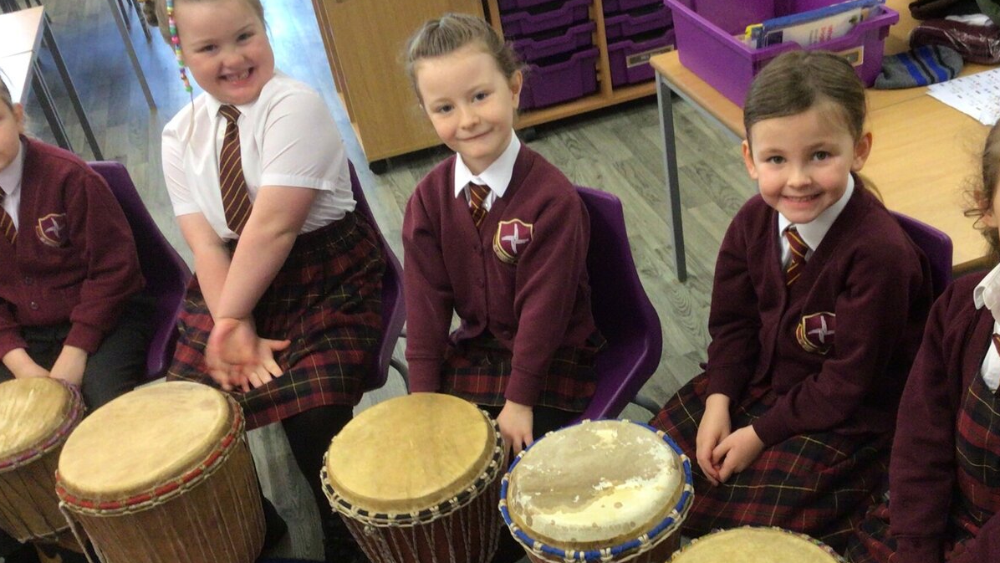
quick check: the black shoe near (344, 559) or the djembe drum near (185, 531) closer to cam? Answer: djembe drum
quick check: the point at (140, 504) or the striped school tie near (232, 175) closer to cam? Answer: point at (140, 504)
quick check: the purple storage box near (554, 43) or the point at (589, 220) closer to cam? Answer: point at (589, 220)
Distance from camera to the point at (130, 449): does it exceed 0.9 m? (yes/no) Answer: Yes.
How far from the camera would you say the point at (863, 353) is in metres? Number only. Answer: 1.76
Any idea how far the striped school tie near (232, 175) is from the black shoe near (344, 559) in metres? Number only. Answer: 0.70
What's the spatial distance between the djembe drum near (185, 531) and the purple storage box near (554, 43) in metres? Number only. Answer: 2.19
